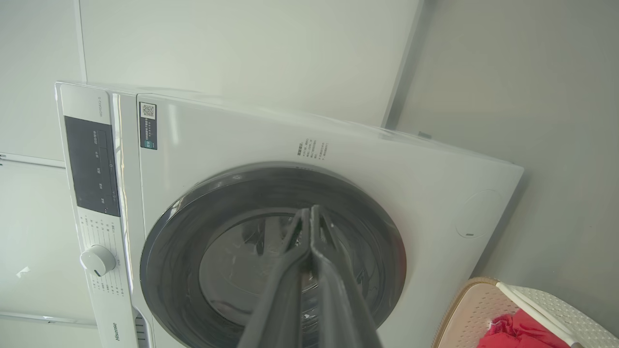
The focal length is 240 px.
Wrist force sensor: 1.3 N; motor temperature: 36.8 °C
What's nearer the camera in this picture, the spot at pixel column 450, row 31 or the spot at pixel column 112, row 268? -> spot at pixel column 112, row 268
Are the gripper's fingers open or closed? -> The gripper is closed, with its fingertips together.
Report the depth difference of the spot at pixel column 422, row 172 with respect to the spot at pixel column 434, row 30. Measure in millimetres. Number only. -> -372
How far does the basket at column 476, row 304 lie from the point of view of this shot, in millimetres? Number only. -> 454
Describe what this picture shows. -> A gripper points toward the round door of a white front-loading washing machine, with a basket holding something red in the lower right corner.
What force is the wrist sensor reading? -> The wrist force sensor reads 1.3 N.
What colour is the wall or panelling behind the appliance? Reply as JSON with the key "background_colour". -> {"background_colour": "white"}
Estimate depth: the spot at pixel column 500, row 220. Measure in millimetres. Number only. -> 541
